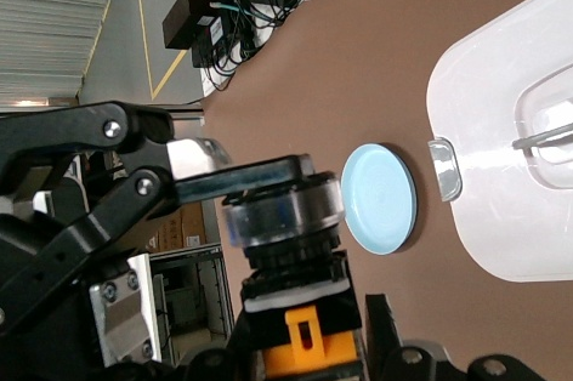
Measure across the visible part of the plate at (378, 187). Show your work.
Actual size ~ 18.1 cm
Opposite edges: (371, 143), (387, 253)
Apparent size = sqrt((387 - 371)**2 + (253 - 143)**2) = 111 px
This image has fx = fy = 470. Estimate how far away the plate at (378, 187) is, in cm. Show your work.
Depth = focal length * actual size / apparent size = 470 * 18.1 / 111 = 76.6 cm
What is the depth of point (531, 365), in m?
0.584
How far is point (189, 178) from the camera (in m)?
0.135
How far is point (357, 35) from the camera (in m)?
0.826
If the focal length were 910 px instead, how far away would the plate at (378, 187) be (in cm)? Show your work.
Depth = focal length * actual size / apparent size = 910 * 18.1 / 111 = 148.4 cm
